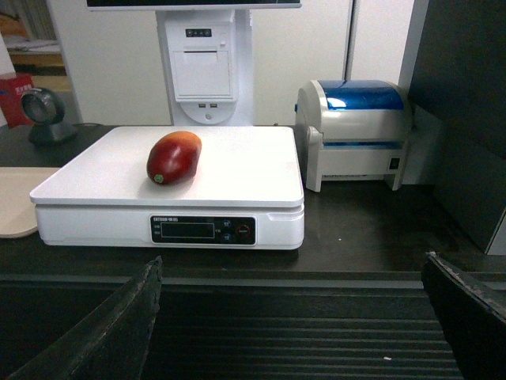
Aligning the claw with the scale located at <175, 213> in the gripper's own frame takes 12 cm to the left and 15 cm down.
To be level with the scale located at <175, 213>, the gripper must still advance 25 cm.
